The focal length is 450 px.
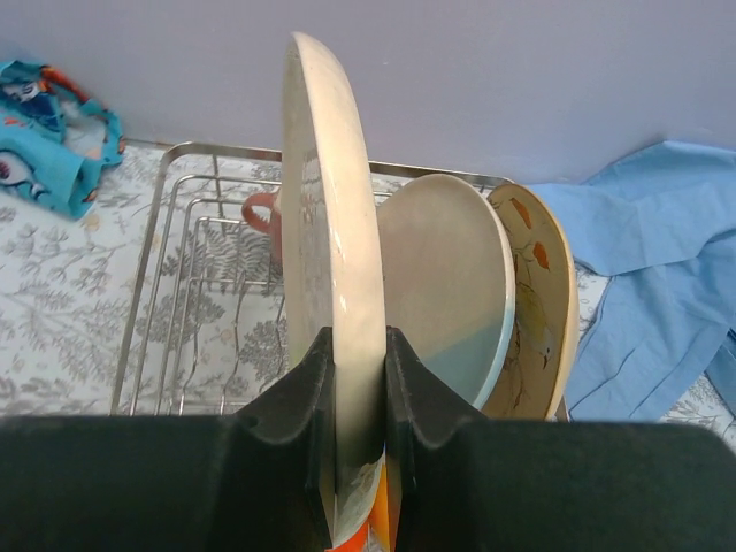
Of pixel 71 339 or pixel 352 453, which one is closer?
pixel 352 453

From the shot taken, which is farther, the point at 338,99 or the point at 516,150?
the point at 516,150

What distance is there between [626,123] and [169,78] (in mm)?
474

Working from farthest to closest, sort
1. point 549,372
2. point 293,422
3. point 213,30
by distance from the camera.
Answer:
point 213,30, point 549,372, point 293,422

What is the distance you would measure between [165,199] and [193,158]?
0.192 ft

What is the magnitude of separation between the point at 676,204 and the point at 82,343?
0.628 meters

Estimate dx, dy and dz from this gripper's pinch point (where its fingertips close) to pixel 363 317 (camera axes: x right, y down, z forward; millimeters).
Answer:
(0, -10, -34)

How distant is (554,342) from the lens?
264mm

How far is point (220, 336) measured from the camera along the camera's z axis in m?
0.410

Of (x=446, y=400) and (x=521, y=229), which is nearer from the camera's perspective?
(x=446, y=400)

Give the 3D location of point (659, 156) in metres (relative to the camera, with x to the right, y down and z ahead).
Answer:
(0.338, -0.144, 0.519)

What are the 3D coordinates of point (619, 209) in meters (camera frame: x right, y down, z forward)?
(0.296, -0.084, 0.529)

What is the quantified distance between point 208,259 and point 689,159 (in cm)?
53.9

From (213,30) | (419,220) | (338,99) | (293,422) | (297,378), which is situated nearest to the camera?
(293,422)

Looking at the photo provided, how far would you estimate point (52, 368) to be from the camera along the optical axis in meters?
0.371

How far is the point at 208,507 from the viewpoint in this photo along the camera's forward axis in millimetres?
33

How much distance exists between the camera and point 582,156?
0.538m

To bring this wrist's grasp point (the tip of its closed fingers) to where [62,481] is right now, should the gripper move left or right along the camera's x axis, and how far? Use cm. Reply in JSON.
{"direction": "left", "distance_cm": 2.0}

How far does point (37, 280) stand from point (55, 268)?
1.7 cm

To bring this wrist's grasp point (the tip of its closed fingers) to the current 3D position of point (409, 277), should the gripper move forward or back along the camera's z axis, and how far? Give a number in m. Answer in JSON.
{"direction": "forward", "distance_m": 0.184}

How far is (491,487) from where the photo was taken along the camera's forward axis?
0.105ft

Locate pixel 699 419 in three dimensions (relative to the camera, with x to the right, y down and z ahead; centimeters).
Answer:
(35.3, 14.7, 47.5)

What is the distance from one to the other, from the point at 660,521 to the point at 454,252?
0.273m

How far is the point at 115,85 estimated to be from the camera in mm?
431

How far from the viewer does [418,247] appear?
33.3cm

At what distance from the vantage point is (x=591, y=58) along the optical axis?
1.346 ft

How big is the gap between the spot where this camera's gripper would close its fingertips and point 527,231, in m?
0.198
